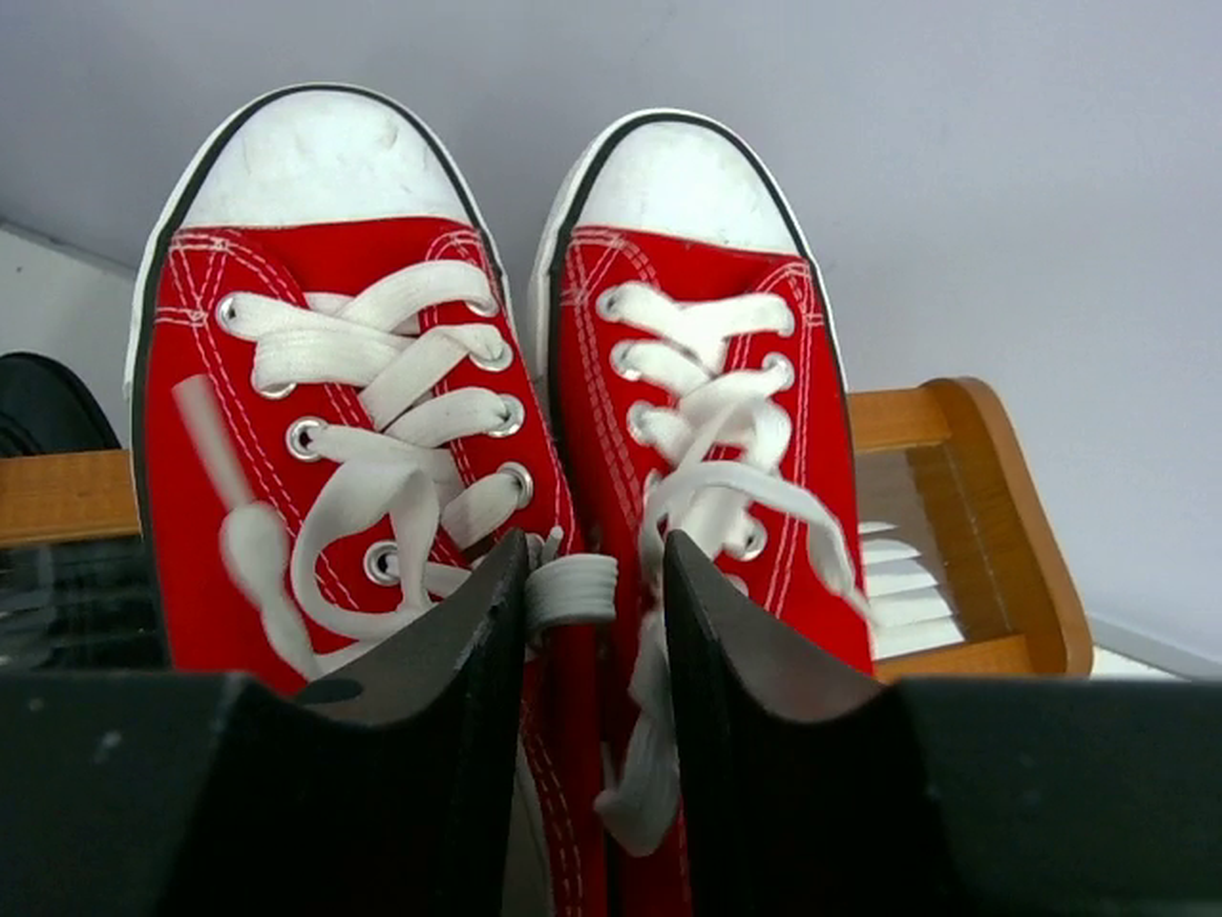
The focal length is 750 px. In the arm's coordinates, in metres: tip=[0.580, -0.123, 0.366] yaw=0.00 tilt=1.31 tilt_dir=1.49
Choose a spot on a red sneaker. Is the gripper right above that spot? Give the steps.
Red sneaker: pixel (684, 342)
Spot straight below the gripper: (594, 556)
Gap right in the picture ≈ 0.021 m
Gap up in the picture ≈ 0.053 m
Picture right, in the arm's axes = (cos(yaw), sin(yaw)) = (cos(0.00), sin(0.00)) = (1.000, 0.000)
Picture up, in the arm's axes = (-sin(yaw), cos(yaw)) = (0.000, 1.000)
Move = gap right × picture right + gap up × picture up = 0.021 × (1.000, 0.000) + 0.053 × (0.000, 1.000) = (0.021, 0.053) m
Target = tip + move = (0.580, -0.123) + (0.021, 0.053) = (0.601, -0.070) m
Distance to move = √(0.021² + 0.053²) = 0.057 m
Lined up (within 0.02 m)? 0.057 ≥ 0.02, so no
